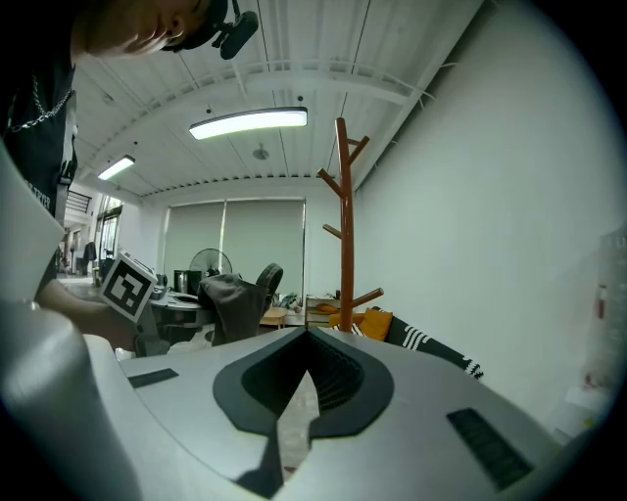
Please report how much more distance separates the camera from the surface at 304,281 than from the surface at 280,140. Roughly 0.91 m.
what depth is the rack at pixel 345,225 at Roughly 0.37 m.
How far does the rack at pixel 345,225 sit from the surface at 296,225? Roughly 2.52 m.
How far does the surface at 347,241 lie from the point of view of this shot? Roughly 0.36 m.
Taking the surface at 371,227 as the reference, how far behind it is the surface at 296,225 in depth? Roughly 0.60 m.
